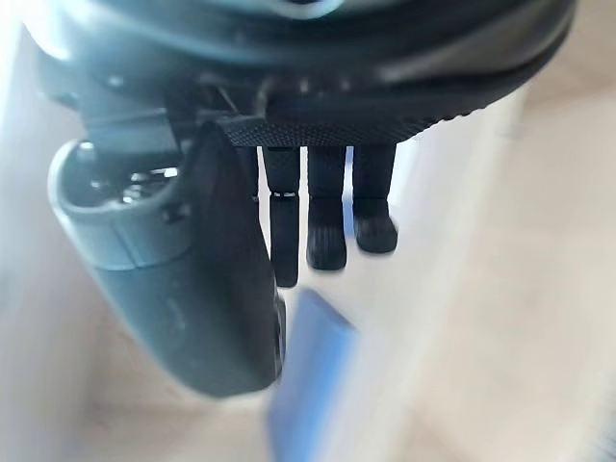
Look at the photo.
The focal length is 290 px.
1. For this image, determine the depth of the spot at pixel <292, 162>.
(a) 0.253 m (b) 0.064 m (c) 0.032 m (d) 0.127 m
(d)
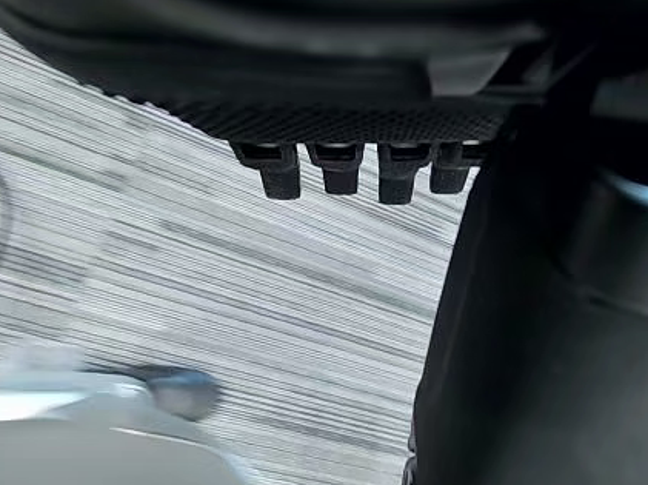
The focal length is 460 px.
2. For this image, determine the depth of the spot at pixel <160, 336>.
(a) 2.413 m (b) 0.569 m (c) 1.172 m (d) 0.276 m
(b)
